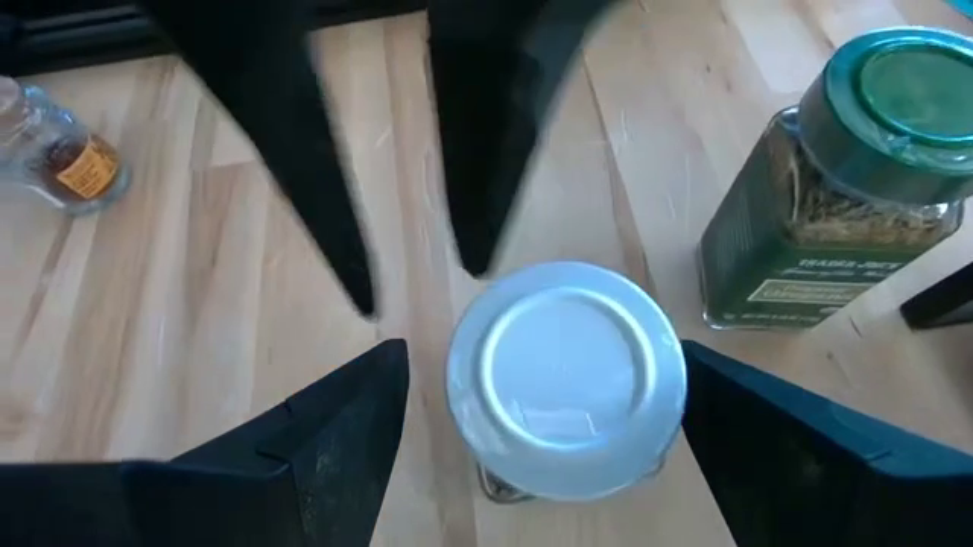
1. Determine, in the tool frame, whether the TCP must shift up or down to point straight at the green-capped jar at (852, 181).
The gripper should go up.
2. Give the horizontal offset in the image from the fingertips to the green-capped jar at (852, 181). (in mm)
Roughly 74 mm to the right.
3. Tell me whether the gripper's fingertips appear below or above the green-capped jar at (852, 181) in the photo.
In the photo, the gripper's fingertips are below the green-capped jar at (852, 181).
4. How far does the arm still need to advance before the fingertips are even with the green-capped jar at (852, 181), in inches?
That'd be 0.8 in.
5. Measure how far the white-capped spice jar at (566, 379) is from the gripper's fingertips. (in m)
Distance is 0.020 m.
